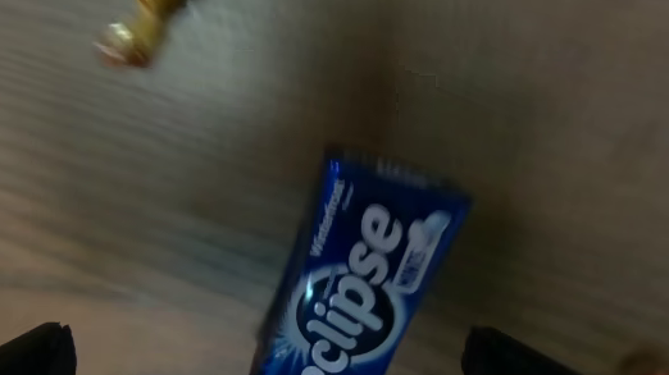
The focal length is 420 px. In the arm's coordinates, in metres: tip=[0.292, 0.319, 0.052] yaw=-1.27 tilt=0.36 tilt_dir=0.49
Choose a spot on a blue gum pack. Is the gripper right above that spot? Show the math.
Blue gum pack: at (364, 289)
Where the gripper would land: (301, 234)
Offset right in the picture ≈ 0.022 m
Offset up in the picture ≈ -0.008 m
Picture right, in the arm's axes = (cos(yaw), sin(yaw)) = (cos(-1.27), sin(-1.27)) = (0.296, -0.955)
Picture up, in the arm's axes = (-sin(yaw), cos(yaw)) = (0.955, 0.296)
Move = offset right * picture right + offset up * picture up = 0.022 * (0.296, -0.955) + (-0.008) * (0.955, 0.296) = (-0.001, -0.023) m
Target = tip + move = (0.292, 0.319) + (-0.001, -0.023) = (0.291, 0.296) m
Length of the move = sqrt((-0.001)^2 + (-0.023)^2) = 0.023 m
Lined up (within 0.02 m)? 0.023 >= 0.02, so no
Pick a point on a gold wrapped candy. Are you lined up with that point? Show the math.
Gold wrapped candy: at (150, 1)
Where the gripper would land: (301, 234)
Offset right in the picture ≈ -0.049 m
Offset up in the picture ≈ 0.083 m
Picture right, in the arm's axes = (cos(yaw), sin(yaw)) = (cos(-1.27), sin(-1.27)) = (0.296, -0.955)
Picture up, in the arm's axes = (-sin(yaw), cos(yaw)) = (0.955, 0.296)
Move = offset right * picture right + offset up * picture up = -0.049 * (0.296, -0.955) + 0.083 * (0.955, 0.296) = (0.065, 0.071) m
Target = tip + move = (0.292, 0.319) + (0.065, 0.071) = (0.357, 0.390) m
Length of the move = sqrt(0.065^2 + 0.071^2) = 0.096 m
Lined up (within 0.02 m)? 0.096 >= 0.02, so no
